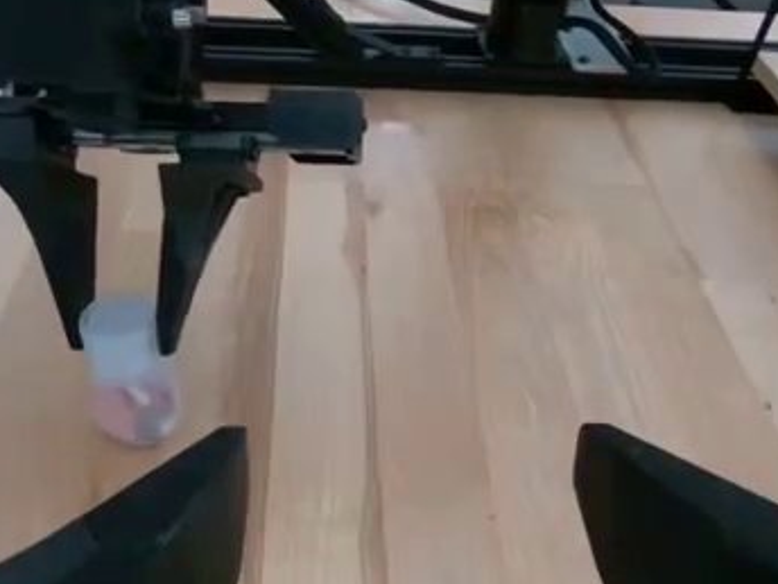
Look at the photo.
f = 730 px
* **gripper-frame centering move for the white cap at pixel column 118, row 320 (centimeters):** 9.7 to the left and 4.2 down
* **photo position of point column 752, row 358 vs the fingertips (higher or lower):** higher
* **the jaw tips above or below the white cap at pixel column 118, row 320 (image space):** below
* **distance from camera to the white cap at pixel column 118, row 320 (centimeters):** 28.4
